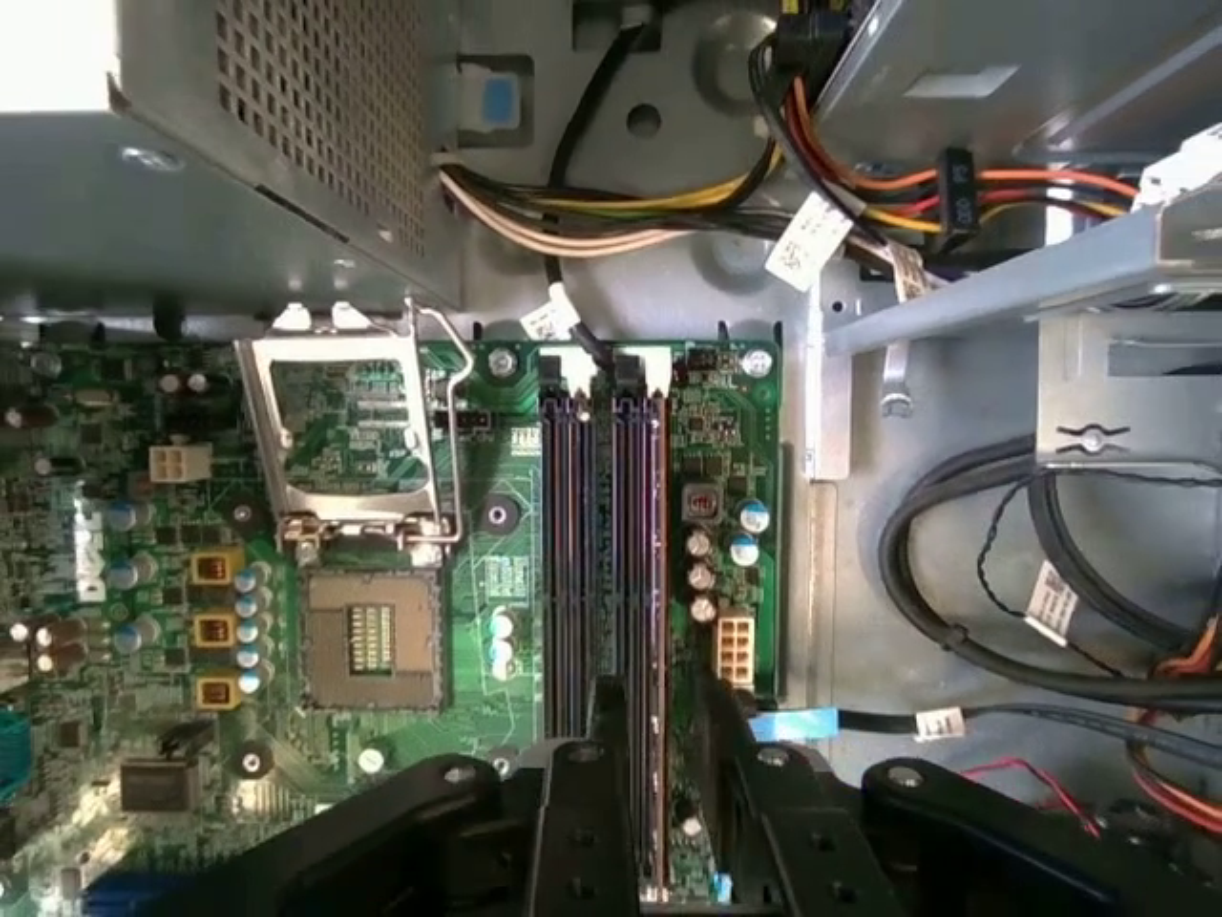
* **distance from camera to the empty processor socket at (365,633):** 9 inches
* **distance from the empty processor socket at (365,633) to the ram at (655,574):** 3 inches
